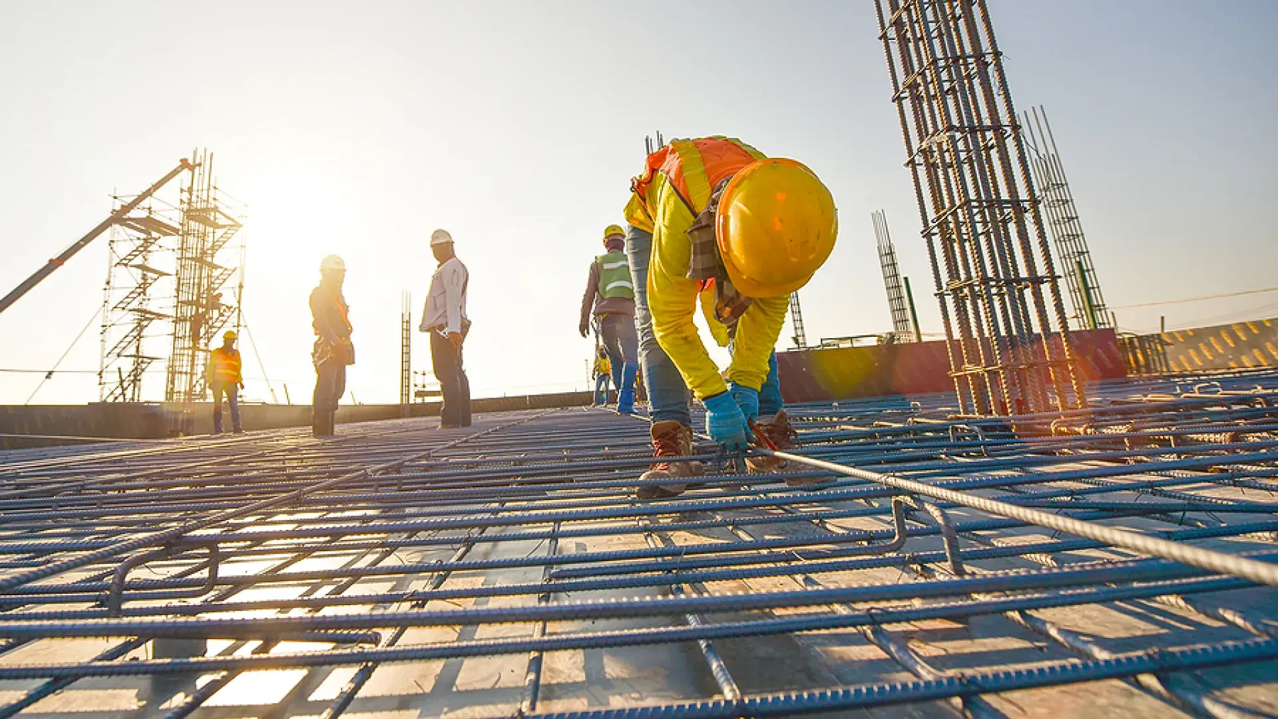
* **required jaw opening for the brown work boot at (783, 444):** 0.12 metres
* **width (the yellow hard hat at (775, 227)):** 0.21 metres
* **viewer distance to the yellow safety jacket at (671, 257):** 1.32 metres
